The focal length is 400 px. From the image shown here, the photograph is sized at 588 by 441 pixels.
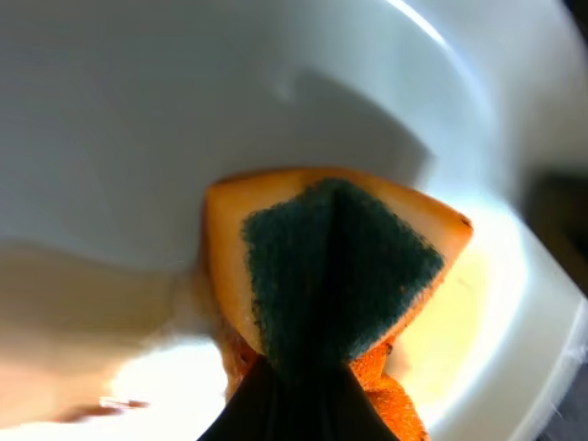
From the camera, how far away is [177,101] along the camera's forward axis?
8.0 cm

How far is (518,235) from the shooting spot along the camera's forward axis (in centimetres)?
11.6

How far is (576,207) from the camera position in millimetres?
89

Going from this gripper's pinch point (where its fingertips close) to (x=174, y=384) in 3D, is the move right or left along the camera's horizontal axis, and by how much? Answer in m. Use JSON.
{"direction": "left", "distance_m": 0.031}

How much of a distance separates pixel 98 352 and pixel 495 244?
4.32 inches

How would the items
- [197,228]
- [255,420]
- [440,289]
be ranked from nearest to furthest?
[255,420], [197,228], [440,289]

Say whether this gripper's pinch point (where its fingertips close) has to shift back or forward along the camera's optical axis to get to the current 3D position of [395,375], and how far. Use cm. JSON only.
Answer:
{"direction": "forward", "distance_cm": 2.7}

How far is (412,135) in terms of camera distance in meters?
0.10

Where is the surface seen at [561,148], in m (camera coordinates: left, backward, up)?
(-0.072, -0.105, 0.019)

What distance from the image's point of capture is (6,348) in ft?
0.29

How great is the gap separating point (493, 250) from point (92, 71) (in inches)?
4.36

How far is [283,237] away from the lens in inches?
3.18

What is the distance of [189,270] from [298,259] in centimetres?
2.8

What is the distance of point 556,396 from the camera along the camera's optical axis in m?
0.14

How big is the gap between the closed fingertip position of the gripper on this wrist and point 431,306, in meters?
0.05

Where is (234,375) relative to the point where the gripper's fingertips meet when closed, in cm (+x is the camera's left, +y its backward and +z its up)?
(1.6, -1.0, -0.7)

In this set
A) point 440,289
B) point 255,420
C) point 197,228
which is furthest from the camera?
point 440,289

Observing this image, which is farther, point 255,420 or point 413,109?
point 413,109

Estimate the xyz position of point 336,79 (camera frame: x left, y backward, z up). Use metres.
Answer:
(-0.009, -0.087, 0.031)

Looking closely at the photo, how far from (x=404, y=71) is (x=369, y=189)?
0.03m

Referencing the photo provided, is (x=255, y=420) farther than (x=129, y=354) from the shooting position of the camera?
No

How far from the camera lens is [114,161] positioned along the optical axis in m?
0.08

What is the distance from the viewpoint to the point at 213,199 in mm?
85

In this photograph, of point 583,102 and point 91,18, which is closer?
point 91,18

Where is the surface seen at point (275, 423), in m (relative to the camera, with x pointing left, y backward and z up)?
(0.003, -0.063, -0.032)

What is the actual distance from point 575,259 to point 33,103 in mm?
120
